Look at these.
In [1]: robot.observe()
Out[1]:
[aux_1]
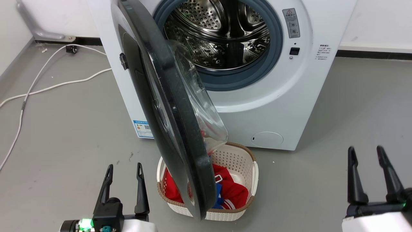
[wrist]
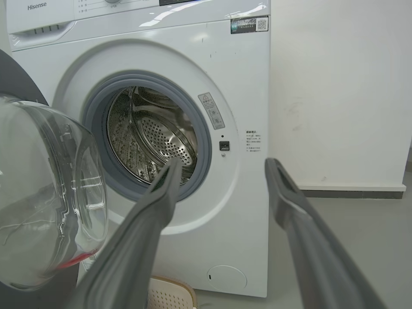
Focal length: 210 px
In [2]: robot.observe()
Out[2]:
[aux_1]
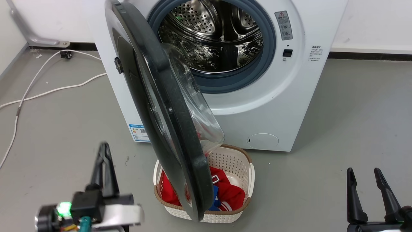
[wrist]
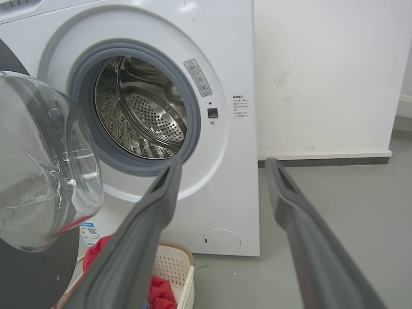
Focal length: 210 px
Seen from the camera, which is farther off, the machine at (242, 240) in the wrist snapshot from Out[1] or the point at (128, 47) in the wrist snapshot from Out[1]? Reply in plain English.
Depth comparison of the machine at (242, 240) in the wrist snapshot from Out[1] and the point at (128, 47) in the wrist snapshot from Out[1]: the farther is the machine at (242, 240) in the wrist snapshot from Out[1].
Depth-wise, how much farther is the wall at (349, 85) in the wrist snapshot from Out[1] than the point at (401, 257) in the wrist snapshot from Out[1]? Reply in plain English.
The range offset of the wall at (349, 85) in the wrist snapshot from Out[1] beyond the point at (401, 257) in the wrist snapshot from Out[1] is 7.4 inches.
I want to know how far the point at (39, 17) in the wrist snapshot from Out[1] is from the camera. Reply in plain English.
The camera is separated from the point at (39, 17) in the wrist snapshot from Out[1] by 18.2 inches.
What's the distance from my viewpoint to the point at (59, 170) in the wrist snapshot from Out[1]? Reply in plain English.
From where the picture was taken, the point at (59, 170) in the wrist snapshot from Out[1] is about 13.7 inches away.
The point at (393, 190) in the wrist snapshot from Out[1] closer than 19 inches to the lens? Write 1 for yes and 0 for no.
0
